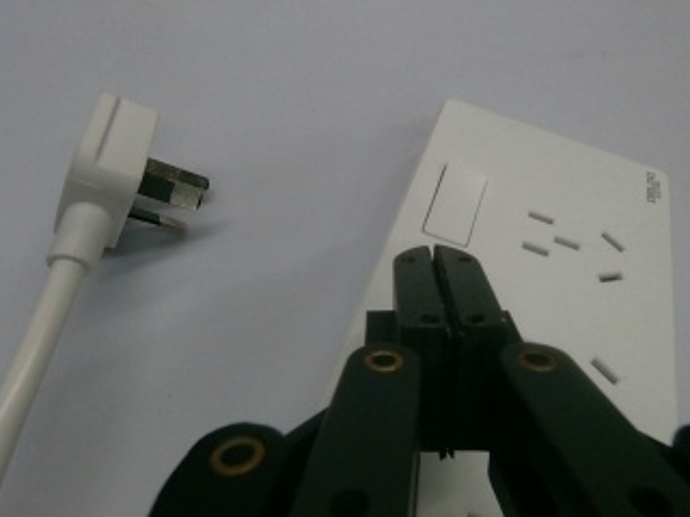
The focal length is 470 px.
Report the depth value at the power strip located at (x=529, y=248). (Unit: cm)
13.3 centimeters
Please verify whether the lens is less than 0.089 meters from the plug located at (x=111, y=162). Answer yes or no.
no
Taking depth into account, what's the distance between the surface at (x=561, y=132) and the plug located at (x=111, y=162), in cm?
17.5 centimeters
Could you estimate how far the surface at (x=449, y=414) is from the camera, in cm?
7.8 centimeters
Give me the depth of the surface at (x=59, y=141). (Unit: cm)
17.4 centimeters
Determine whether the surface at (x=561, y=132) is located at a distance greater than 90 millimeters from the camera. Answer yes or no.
yes
